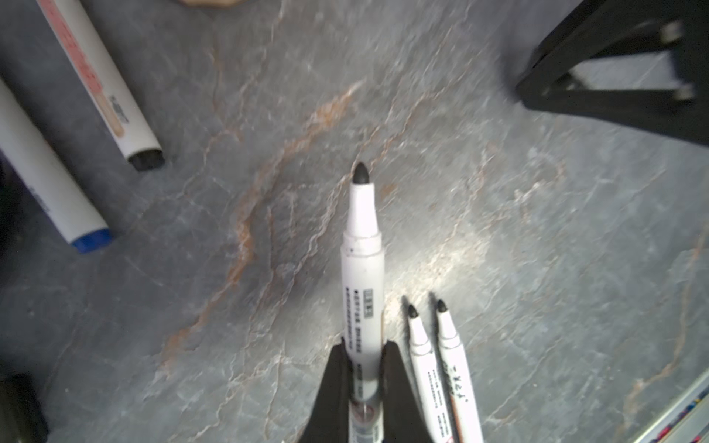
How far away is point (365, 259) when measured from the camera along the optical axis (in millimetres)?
69

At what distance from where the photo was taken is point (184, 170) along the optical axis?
12.4cm

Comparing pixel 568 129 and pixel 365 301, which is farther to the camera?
pixel 568 129

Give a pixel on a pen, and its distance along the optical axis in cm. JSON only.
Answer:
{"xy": [362, 268], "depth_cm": 7.0}

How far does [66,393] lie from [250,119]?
0.16 metres

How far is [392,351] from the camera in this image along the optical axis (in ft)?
0.26

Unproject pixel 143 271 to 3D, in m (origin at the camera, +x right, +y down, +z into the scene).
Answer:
(-0.109, 0.025, 0.126)

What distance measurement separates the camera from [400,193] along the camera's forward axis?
142mm

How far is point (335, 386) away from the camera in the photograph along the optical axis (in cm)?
6.8

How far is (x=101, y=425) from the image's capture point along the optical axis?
12.8 cm

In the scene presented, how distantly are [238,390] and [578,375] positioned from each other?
220 millimetres

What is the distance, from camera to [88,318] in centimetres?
12.4

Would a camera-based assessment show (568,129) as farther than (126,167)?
Yes

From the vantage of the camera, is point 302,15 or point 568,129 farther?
point 568,129

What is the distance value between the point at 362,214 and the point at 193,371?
135mm

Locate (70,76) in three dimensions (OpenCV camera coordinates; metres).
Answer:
(-0.133, -0.061, 0.114)

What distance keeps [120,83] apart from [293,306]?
0.12 meters

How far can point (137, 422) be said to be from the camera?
0.13m
